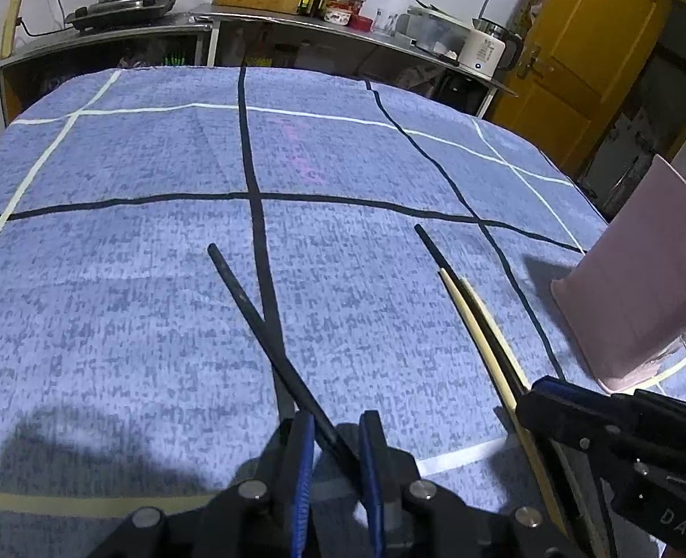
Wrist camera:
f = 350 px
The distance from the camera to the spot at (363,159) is 27 cm.
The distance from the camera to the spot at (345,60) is 126 cm.
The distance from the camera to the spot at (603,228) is 39 cm.
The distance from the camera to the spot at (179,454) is 10 cm.
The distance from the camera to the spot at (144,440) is 10 cm.
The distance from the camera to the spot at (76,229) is 15 cm.
